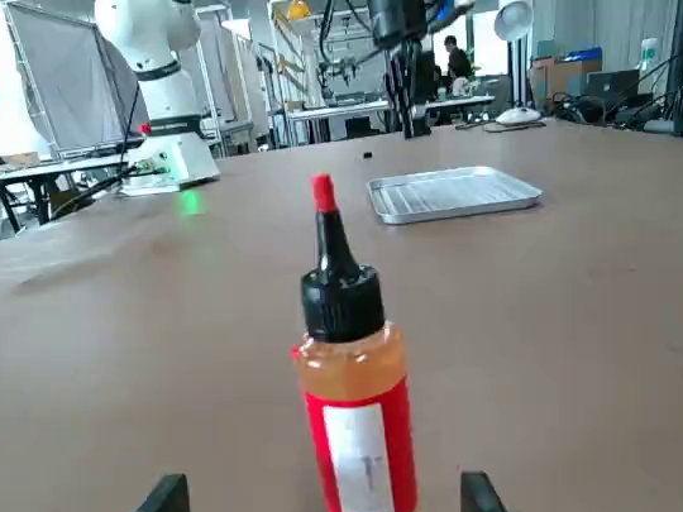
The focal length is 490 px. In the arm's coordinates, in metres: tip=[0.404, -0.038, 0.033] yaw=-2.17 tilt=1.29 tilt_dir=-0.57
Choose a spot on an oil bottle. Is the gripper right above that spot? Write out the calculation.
Oil bottle: at (354, 430)
Going straight down, the gripper lands at: (328, 477)
Error right in the image ≈ 0.011 m
Error up in the image ≈ -0.008 m (measured parallel to the ground, though from here the point appears above the landing spot)
Image right, in the arm's axes = (cos(yaw), sin(yaw)) = (cos(-2.17), sin(-2.17)) = (-0.564, -0.826)
Image up, in the arm's axes = (-sin(yaw), cos(yaw)) = (0.826, -0.564)
Move = error right × image right + error up × image up = 0.011 × (-0.564, -0.826) + (-0.008) × (0.826, -0.564) = (-0.013, -0.005) m
New position = tip + move = (0.404, -0.038) + (-0.013, -0.005) = (0.391, -0.043) m
Distance to move = √((-0.013)² + (-0.005)²) = 0.014 m
Lined up (within 0.02 m)? 0.014 < 0.02, so yes
